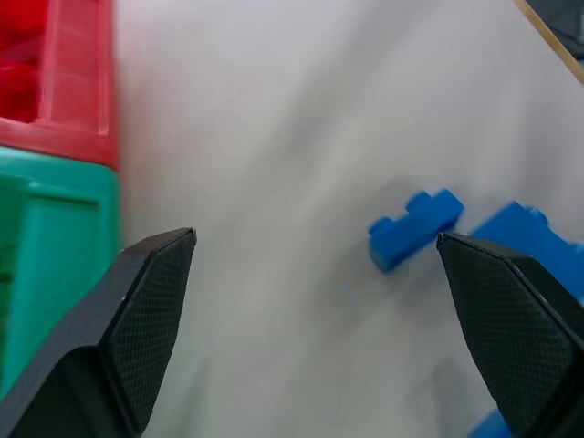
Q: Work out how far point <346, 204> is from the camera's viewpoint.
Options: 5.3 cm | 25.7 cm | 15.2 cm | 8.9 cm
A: 15.2 cm
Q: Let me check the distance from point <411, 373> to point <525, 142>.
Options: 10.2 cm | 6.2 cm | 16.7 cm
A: 10.2 cm
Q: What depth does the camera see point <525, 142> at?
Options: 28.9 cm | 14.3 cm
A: 14.3 cm
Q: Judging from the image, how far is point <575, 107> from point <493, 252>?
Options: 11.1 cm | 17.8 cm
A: 11.1 cm
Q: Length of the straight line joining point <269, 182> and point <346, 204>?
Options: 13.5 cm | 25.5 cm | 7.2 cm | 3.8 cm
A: 3.8 cm
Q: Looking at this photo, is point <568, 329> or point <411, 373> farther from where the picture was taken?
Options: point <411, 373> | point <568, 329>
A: point <411, 373>
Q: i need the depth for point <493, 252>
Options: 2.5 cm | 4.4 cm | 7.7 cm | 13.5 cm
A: 7.7 cm
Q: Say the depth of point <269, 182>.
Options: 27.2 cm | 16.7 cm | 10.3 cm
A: 16.7 cm
